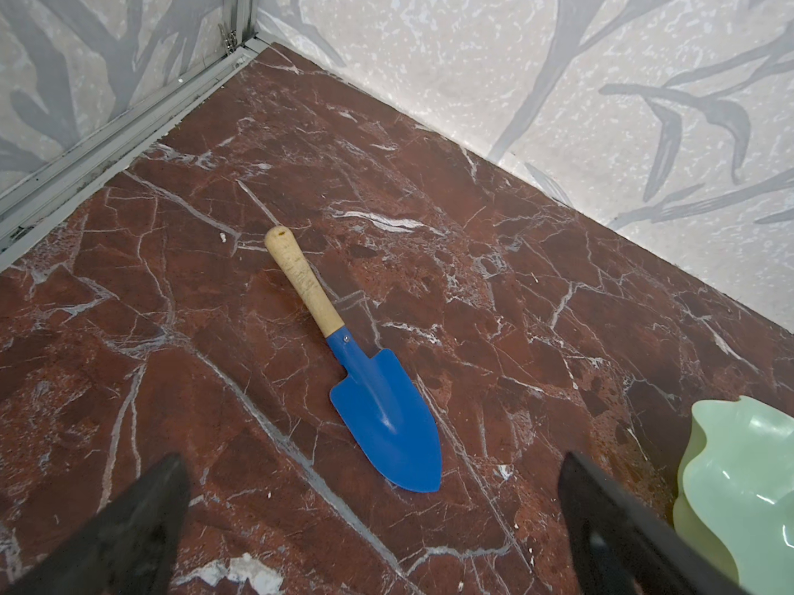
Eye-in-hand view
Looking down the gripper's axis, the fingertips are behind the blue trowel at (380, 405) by 0.140 m.
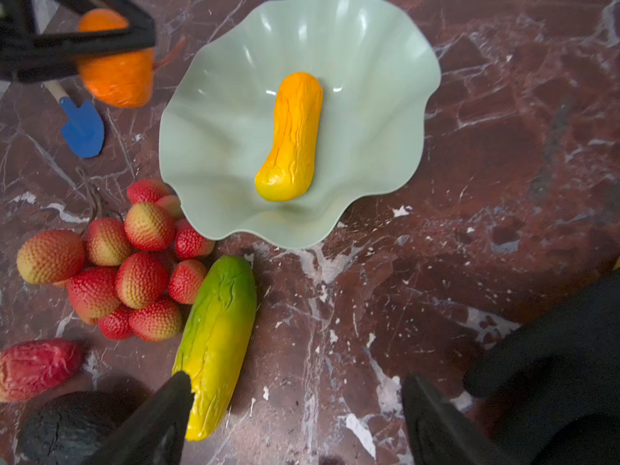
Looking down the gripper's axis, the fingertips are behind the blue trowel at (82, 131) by 0.333 m.
